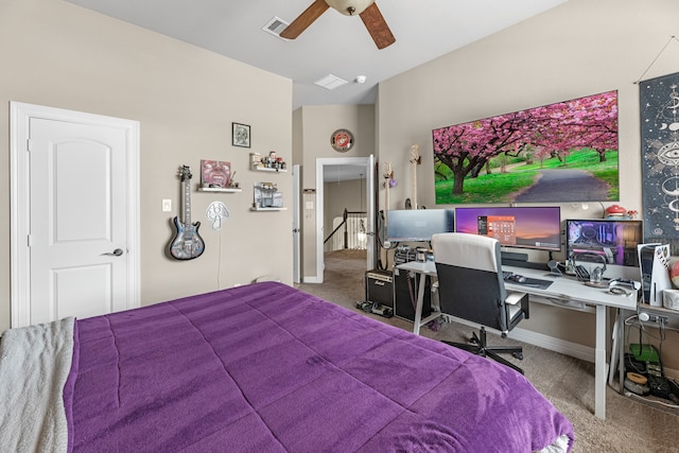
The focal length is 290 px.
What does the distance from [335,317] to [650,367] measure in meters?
2.26

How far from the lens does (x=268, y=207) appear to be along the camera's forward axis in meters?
3.48

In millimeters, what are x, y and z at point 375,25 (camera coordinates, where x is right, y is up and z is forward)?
(238, 1340, 1953)

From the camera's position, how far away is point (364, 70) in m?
3.55

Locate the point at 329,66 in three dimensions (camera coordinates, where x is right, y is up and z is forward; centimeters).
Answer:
(-12, 189, 345)

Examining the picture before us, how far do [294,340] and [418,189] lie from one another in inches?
105

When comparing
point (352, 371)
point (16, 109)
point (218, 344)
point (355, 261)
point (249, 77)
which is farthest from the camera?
point (355, 261)

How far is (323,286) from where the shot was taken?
468cm

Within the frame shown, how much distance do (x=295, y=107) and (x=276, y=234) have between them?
2.43m

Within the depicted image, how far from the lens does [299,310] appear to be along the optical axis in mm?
1600

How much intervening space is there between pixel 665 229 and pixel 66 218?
14.6 feet

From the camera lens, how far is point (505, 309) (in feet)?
6.40

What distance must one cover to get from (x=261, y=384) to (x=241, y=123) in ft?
9.84

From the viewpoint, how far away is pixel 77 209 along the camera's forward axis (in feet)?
7.79

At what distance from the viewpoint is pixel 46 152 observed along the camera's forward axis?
88.4 inches

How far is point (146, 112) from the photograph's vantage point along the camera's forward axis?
2.68m

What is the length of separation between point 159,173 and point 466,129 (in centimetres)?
302

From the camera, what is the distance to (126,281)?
8.51 feet

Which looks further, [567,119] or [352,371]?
[567,119]

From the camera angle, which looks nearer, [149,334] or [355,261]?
[149,334]

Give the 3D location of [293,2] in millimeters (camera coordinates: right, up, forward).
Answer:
(-378, 1835, 2395)

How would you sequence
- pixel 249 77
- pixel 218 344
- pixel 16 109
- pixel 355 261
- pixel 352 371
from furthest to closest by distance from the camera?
pixel 355 261 > pixel 249 77 > pixel 16 109 > pixel 218 344 > pixel 352 371

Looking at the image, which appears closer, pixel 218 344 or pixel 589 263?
pixel 218 344
